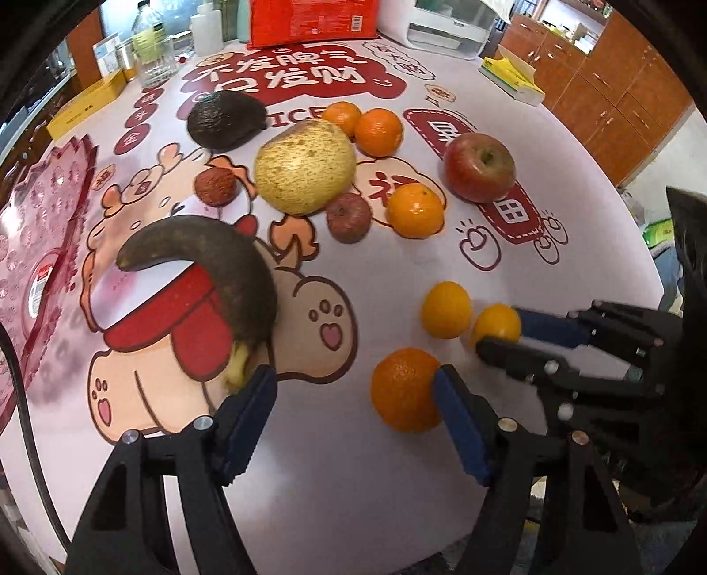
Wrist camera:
Q1. Which one is closer up, the speckled yellow pear at pixel (x=305, y=166) or the avocado at pixel (x=225, y=119)?
1) the speckled yellow pear
2) the avocado
A1. 1

Q2. Which one is closer up, the dark banana at pixel (x=212, y=261) or the red apple at pixel (x=479, y=166)?
1) the dark banana
2) the red apple
A2. 1

Q3. Which one is closer up, the orange at pixel (x=404, y=389) or the point at (x=245, y=120)?
1) the point at (x=245, y=120)
2) the orange at pixel (x=404, y=389)
A3. 2

Q4. Which one is closer up, the point at (x=336, y=385) or the point at (x=186, y=176)?
1) the point at (x=336, y=385)
2) the point at (x=186, y=176)
A4. 1

